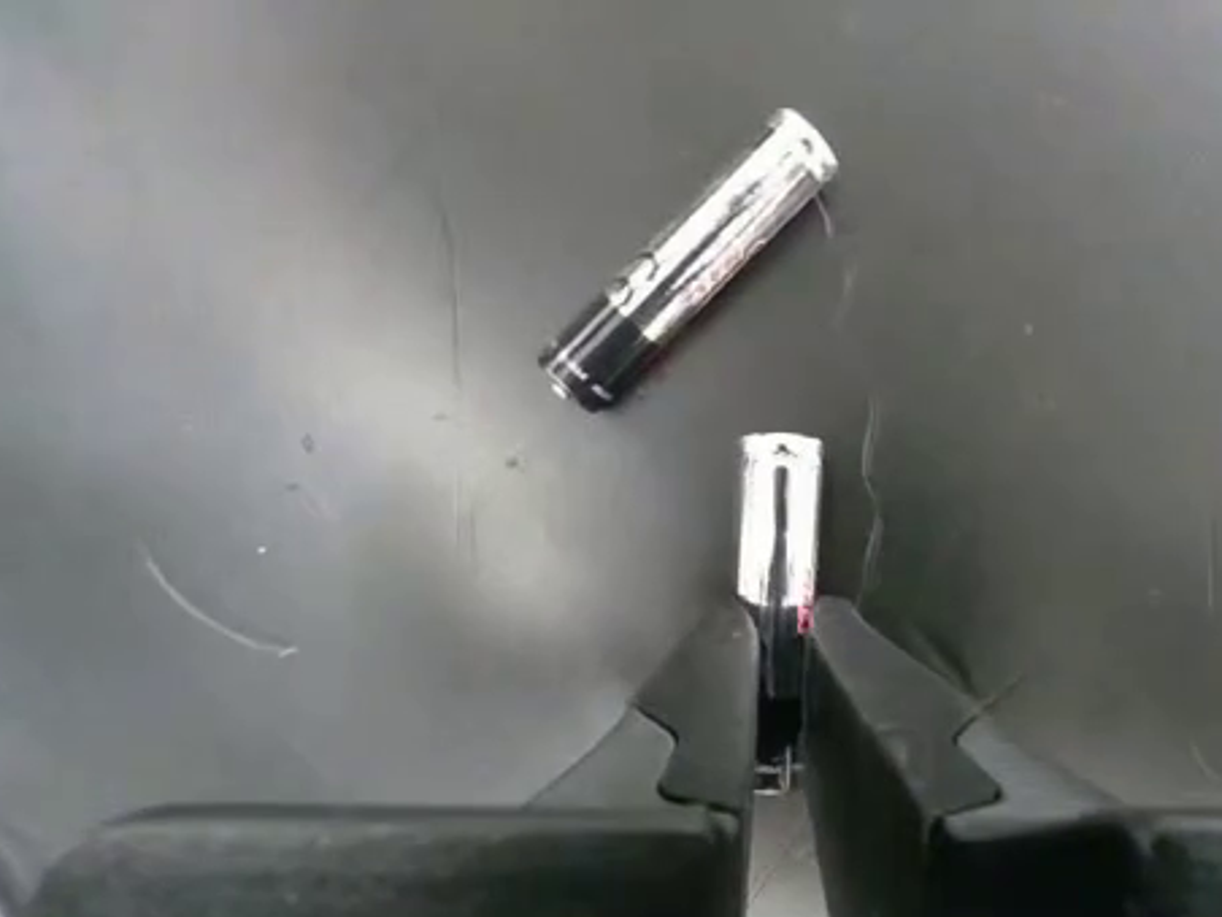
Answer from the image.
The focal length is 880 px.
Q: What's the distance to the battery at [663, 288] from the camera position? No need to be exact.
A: I'd estimate 4 inches.
